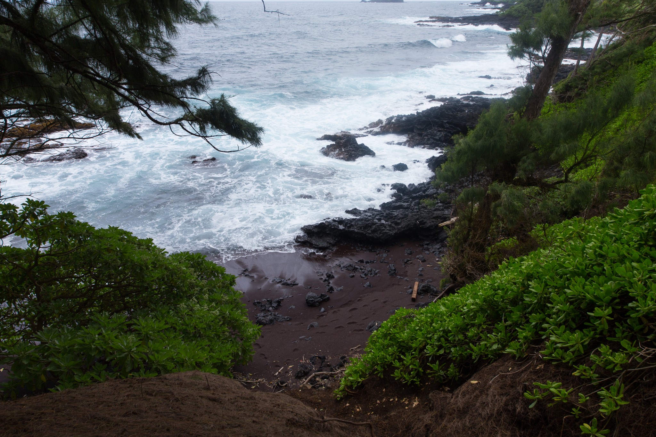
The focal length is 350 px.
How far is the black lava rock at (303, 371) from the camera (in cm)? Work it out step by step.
Edges: (295, 377), (312, 365)
Physical size: about 34.1 cm
Size in the image = sqrt((312 - 295)^2 + (377 - 365)^2) = 21 px
Depth = focal length * physical size / size in the image = 350 * 34.1 / 21 = 568.3 cm
